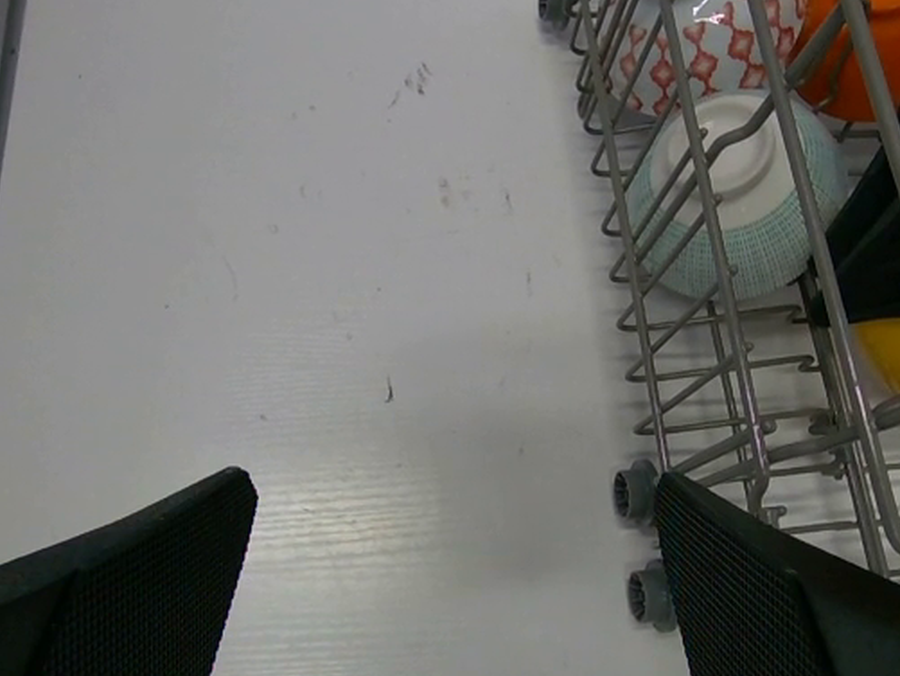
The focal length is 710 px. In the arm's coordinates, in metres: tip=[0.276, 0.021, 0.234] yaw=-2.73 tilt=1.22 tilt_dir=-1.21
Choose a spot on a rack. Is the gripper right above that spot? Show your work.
Rack: at (863, 428)
Where the gripper would land: (418, 580)
Error right in the picture ≈ 0.121 m
Error up in the picture ≈ 0.028 m
Picture right, in the arm's axes = (cos(yaw), sin(yaw)) = (cos(-2.73), sin(-2.73)) = (-0.916, -0.400)
Picture up, in the arm's axes = (-sin(yaw), cos(yaw)) = (0.400, -0.916)
Move = error right × picture right + error up × picture up = 0.121 × (-0.916, -0.400) + 0.028 × (0.400, -0.916) = (-0.100, -0.074) m
Target = tip + move = (0.276, 0.021) + (-0.100, -0.074) = (0.176, -0.053) m
Length of the move = √((-0.100)² + (-0.074)²) = 0.124 m
Lined up (within 0.02 m)? 0.124 ≥ 0.02, so no
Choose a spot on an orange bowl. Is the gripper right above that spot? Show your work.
Orange bowl: at (834, 90)
Where the gripper would land: (418, 580)
Error right in the picture ≈ 0.231 m
Error up in the picture ≈ 0.276 m
Picture right, in the arm's axes = (cos(yaw), sin(yaw)) = (cos(-2.73), sin(-2.73)) = (-0.916, -0.400)
Picture up, in the arm's axes = (-sin(yaw), cos(yaw)) = (0.400, -0.916)
Move = error right × picture right + error up × picture up = 0.231 × (-0.916, -0.400) + 0.276 × (0.400, -0.916) = (-0.101, -0.345) m
Target = tip + move = (0.276, 0.021) + (-0.101, -0.345) = (0.175, -0.324) m
Length of the move = √((-0.101)² + (-0.345)²) = 0.359 m
Lined up (within 0.02 m)? 0.359 ≥ 0.02, so no
